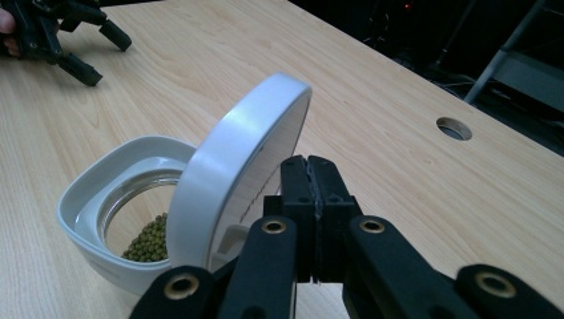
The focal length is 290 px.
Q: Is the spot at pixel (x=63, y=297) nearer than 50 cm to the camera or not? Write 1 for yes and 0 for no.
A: 1
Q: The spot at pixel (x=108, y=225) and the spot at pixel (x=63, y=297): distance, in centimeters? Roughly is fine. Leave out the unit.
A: 9
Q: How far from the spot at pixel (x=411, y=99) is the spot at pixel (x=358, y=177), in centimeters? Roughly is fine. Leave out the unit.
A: 22
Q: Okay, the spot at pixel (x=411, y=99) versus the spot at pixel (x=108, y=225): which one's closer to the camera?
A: spot at pixel (x=108, y=225)
